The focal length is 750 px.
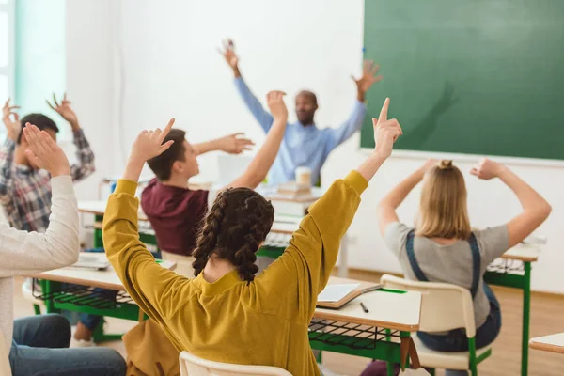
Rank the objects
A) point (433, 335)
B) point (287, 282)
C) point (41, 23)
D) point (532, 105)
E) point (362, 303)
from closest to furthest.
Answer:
1. point (287, 282)
2. point (362, 303)
3. point (433, 335)
4. point (532, 105)
5. point (41, 23)

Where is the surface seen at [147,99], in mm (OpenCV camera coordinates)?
(-1232, -811, 6805)

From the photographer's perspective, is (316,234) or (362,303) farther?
(362,303)

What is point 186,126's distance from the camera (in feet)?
21.7

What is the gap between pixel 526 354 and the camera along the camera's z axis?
3.44 meters

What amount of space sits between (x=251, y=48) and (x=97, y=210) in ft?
8.15

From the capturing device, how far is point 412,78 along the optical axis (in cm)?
557

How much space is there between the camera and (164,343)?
245 centimetres

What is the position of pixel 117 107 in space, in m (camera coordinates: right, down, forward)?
(-1.52, -0.74, 6.90)

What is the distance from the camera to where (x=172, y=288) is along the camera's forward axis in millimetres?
1767

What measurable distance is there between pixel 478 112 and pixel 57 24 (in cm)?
355

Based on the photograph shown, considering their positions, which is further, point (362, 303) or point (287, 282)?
point (362, 303)

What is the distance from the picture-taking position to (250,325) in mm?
1701

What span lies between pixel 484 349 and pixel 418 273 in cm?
40

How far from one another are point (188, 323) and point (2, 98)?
516cm

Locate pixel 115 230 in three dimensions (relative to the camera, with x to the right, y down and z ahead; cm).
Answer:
(-41, 11, 185)

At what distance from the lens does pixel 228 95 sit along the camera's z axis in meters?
6.39

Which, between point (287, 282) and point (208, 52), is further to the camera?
point (208, 52)

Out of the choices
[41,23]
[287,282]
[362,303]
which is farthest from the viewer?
[41,23]

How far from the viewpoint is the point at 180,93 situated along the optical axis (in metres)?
6.62

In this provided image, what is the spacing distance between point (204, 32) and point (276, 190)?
2.18m

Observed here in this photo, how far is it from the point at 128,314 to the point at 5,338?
808 millimetres

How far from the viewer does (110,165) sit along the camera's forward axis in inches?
274
